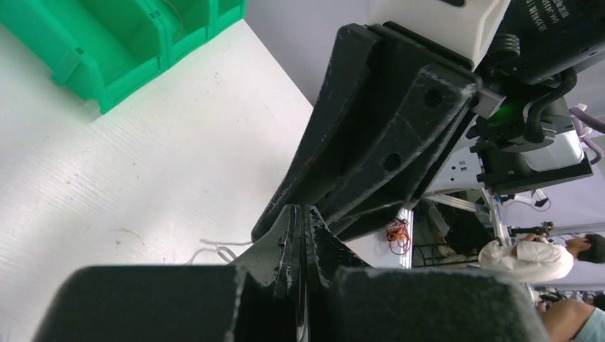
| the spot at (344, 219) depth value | 17 cm |
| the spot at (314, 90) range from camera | 79 cm |
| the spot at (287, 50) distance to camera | 72 cm |
